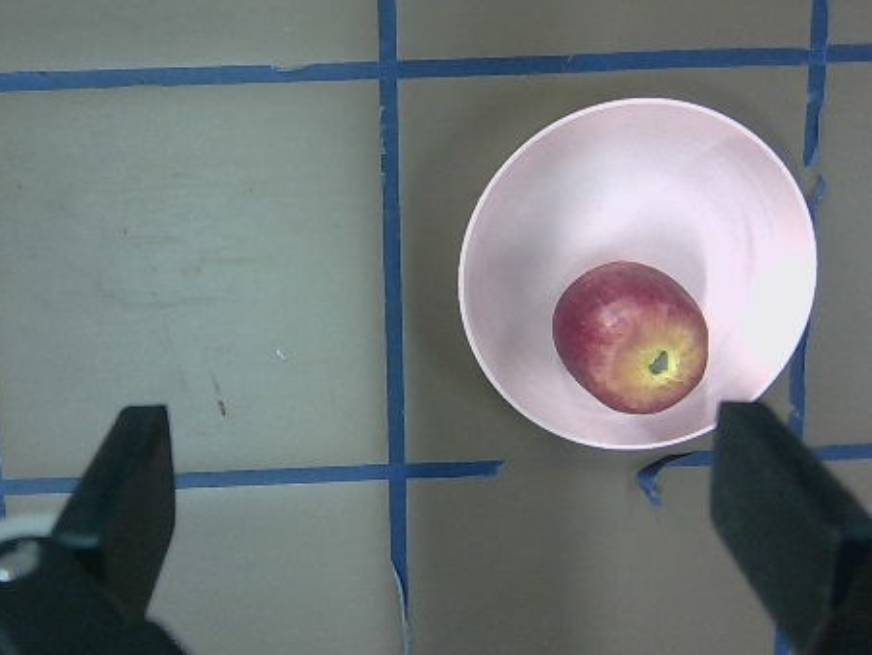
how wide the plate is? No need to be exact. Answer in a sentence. The true width of the plate is 197 millimetres.
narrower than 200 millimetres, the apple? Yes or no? Yes
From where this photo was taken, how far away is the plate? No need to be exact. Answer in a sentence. In this image, the depth of the plate is roughly 504 millimetres.
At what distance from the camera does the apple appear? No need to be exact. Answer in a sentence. In camera coordinates, the apple has a depth of 450 millimetres.
